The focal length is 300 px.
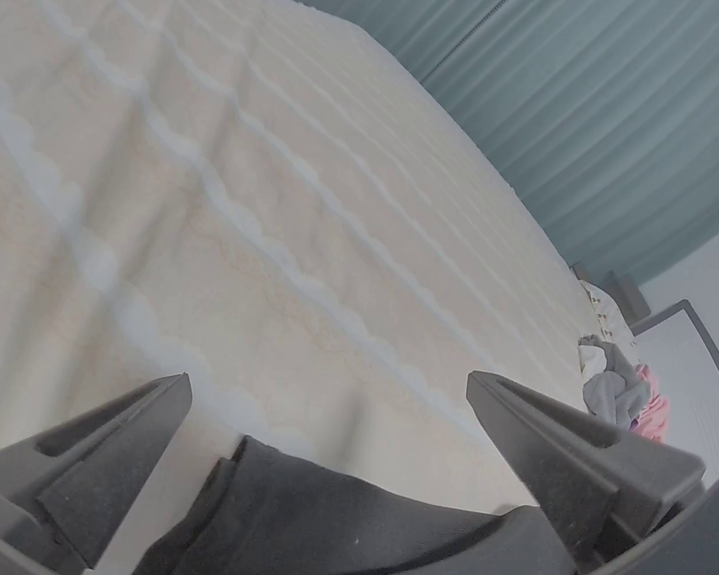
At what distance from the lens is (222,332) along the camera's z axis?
0.402 feet

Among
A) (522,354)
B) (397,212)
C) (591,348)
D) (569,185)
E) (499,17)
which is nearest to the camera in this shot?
(397,212)

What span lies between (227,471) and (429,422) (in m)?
0.127

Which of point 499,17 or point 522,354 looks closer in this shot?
point 522,354

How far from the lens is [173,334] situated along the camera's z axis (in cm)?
10.7

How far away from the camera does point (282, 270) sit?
159 millimetres

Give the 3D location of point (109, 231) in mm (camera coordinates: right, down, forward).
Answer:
(-102, -19, 98)

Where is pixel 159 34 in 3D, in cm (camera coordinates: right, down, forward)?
(-16.2, -20.1, 15.8)

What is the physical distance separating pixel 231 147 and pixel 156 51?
0.351 feet

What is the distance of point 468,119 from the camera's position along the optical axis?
1.267 meters

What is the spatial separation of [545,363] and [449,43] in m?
1.393

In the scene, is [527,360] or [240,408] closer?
[240,408]

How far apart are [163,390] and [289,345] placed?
0.226 ft

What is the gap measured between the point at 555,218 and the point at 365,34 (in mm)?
1316

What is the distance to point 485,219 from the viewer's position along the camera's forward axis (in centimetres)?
51.0

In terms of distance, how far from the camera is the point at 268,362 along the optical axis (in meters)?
0.132

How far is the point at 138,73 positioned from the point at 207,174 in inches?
3.69

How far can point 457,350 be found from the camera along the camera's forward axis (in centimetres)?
24.5

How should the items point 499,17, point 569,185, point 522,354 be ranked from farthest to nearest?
point 569,185 > point 499,17 > point 522,354

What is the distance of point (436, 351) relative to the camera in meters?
0.225

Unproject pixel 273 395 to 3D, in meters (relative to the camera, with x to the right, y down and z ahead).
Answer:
(-0.036, 0.048, 0.127)

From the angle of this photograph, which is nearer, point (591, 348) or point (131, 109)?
point (131, 109)

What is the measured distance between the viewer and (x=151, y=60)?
14.2cm
